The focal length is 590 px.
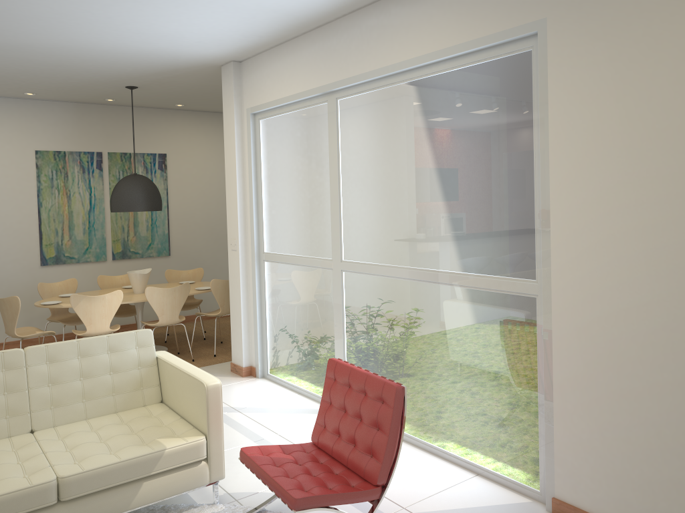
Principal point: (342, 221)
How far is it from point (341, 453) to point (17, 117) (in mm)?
6516

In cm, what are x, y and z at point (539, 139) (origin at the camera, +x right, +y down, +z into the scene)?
(109, -45, 329)

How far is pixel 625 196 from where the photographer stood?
9.38 feet

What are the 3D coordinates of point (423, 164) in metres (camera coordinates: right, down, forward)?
(0.55, -0.39, 4.04)

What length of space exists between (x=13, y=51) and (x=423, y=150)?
3891 mm

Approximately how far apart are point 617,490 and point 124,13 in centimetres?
439

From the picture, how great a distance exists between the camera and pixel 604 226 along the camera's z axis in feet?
9.68

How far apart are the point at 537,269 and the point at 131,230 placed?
21.3 feet

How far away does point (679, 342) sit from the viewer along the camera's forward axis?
2.69m

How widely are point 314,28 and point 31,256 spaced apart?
16.8ft

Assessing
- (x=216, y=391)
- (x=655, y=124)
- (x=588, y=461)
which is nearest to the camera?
(x=655, y=124)

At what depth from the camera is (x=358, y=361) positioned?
4728 millimetres

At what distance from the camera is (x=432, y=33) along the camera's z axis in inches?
151

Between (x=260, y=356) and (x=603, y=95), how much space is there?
4186 mm

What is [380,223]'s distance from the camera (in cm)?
443

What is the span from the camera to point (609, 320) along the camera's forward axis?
2952mm

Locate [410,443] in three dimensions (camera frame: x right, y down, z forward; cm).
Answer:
(49, 159, 425)

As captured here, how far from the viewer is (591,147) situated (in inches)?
118

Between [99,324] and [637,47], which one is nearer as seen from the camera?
[637,47]

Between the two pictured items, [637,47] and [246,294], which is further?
[246,294]

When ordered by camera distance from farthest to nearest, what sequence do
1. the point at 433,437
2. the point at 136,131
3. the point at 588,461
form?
the point at 136,131 → the point at 433,437 → the point at 588,461

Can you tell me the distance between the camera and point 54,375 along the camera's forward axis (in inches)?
143

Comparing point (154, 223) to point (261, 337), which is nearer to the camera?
point (261, 337)
